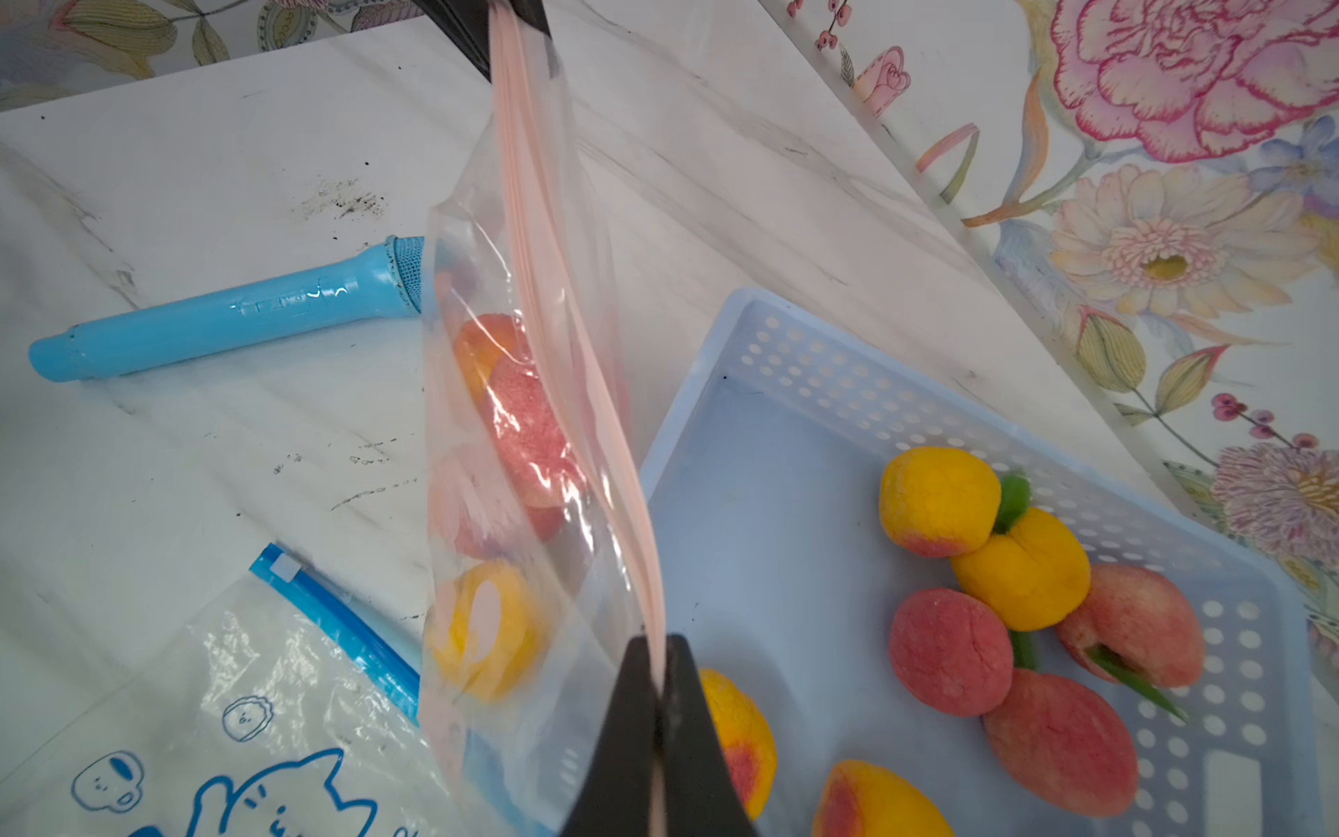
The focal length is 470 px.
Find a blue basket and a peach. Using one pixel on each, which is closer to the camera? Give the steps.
Blue basket: pixel (792, 416), depth ≈ 33.1 cm
Peach: pixel (1062, 742), depth ≈ 23.4 cm
Comparison: 23.4 < 33.1
Answer: peach
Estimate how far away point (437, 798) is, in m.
0.24
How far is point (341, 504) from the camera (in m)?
0.28
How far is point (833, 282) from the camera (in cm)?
38.3
